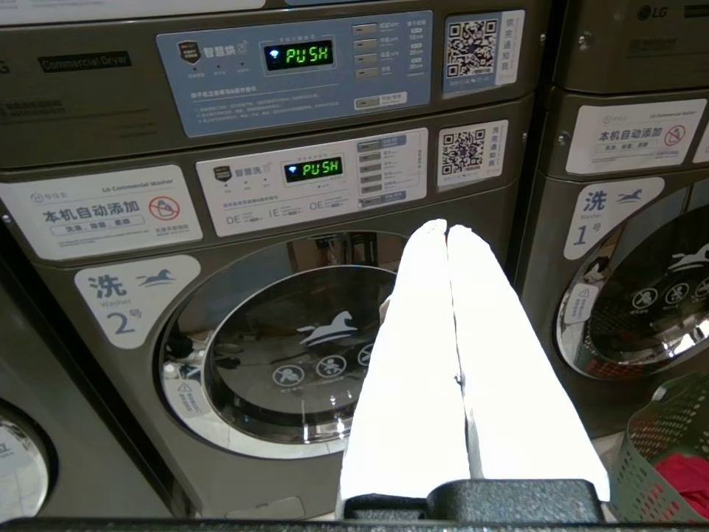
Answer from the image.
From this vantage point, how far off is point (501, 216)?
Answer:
approx. 748 millimetres
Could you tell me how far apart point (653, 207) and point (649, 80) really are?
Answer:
approx. 238 millimetres
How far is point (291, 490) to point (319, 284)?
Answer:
approx. 589 millimetres
